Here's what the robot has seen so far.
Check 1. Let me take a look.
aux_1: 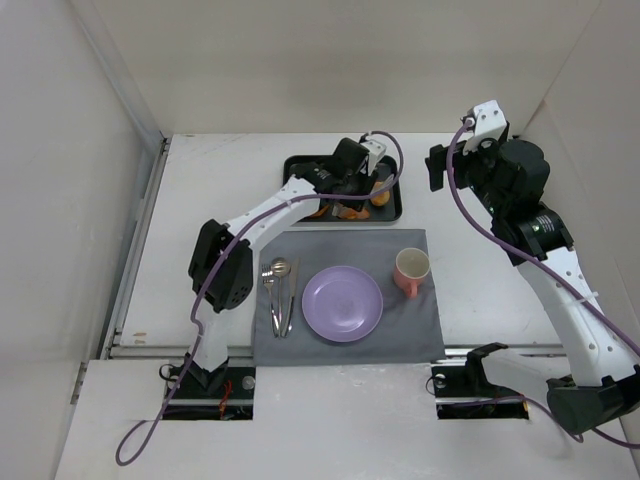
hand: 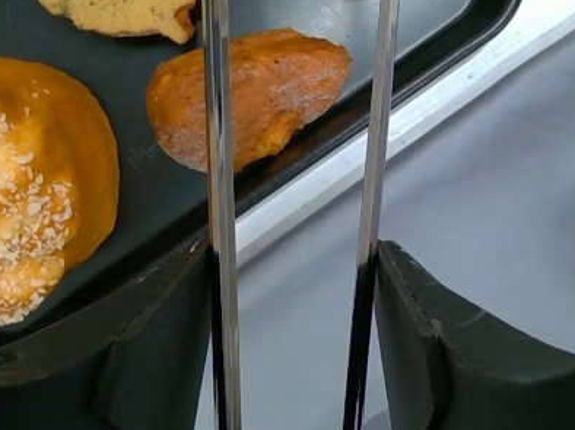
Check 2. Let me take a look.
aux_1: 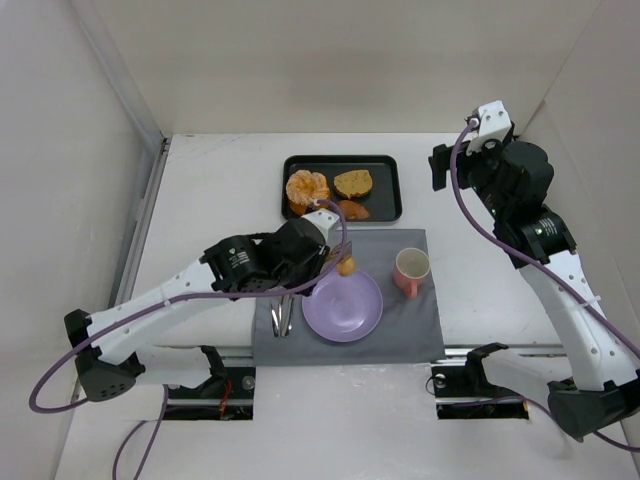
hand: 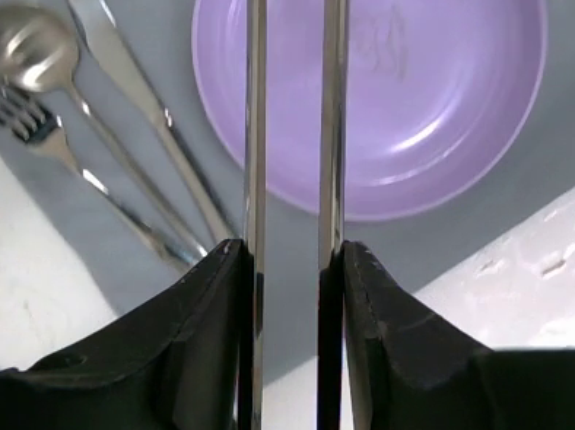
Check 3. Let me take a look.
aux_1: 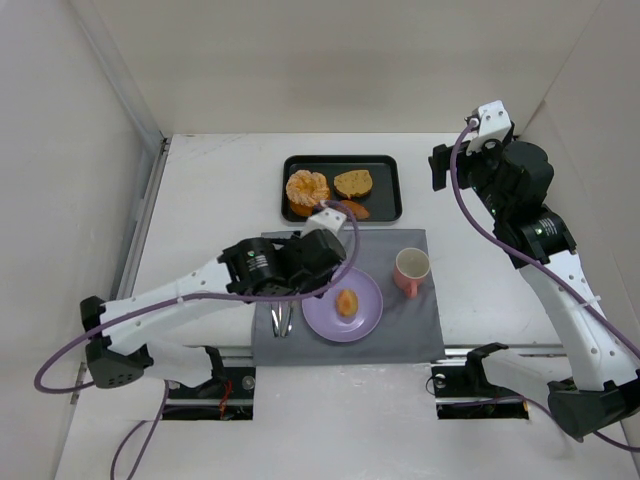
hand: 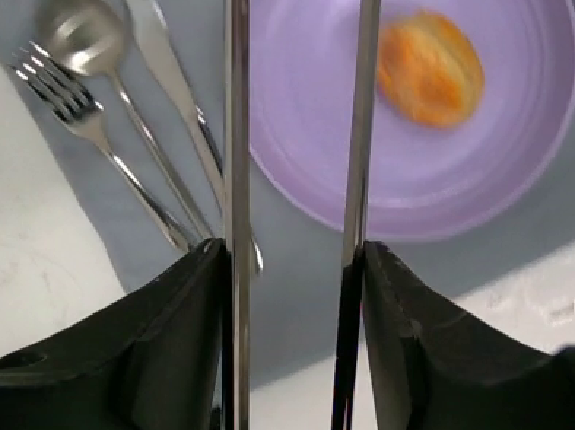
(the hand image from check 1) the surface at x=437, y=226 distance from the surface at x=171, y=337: 19 cm
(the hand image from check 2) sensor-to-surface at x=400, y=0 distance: 32 cm
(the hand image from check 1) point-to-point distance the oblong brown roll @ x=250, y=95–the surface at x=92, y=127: 7 cm
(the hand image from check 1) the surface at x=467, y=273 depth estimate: 28 cm
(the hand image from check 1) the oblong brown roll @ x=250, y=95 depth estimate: 26 cm
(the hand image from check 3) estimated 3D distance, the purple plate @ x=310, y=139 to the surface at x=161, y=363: 27 cm
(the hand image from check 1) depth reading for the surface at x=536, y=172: 27 cm
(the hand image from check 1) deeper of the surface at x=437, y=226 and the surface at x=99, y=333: the surface at x=437, y=226
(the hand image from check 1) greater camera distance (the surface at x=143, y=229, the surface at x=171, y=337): the surface at x=143, y=229
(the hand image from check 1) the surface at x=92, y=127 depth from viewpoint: 26 cm
